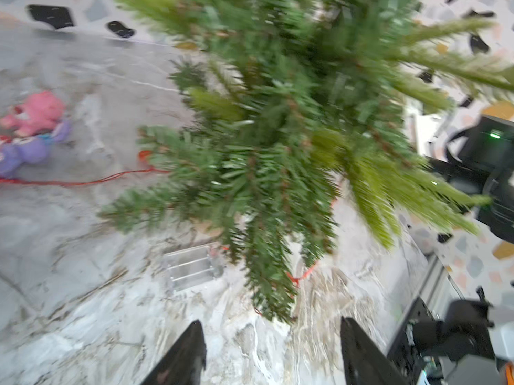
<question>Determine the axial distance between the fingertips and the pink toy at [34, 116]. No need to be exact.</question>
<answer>around 23 centimetres</answer>
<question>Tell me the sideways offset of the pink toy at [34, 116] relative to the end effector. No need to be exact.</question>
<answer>29 centimetres to the left</answer>
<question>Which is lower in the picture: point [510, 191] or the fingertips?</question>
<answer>the fingertips</answer>
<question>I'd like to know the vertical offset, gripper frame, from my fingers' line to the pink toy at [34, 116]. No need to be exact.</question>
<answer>5 centimetres up</answer>
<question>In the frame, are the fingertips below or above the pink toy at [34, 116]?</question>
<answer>below</answer>
